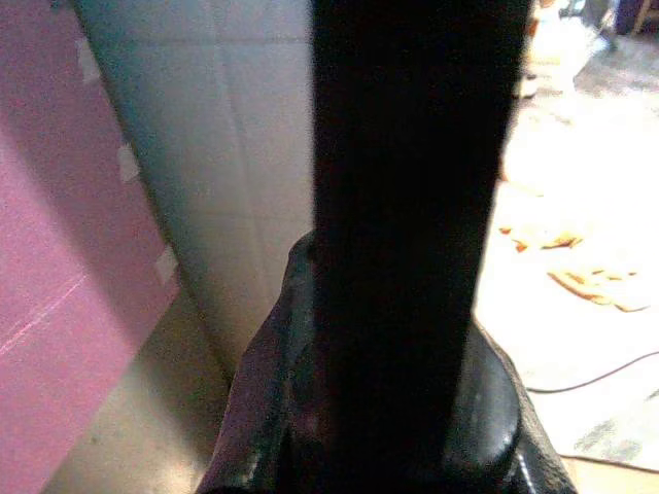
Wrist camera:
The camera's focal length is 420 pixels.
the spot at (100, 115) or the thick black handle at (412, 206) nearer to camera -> the thick black handle at (412, 206)
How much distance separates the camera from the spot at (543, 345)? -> around 99.1 cm
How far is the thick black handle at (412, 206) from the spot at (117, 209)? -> around 43.3 cm
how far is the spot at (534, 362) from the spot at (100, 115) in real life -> around 95.8 cm
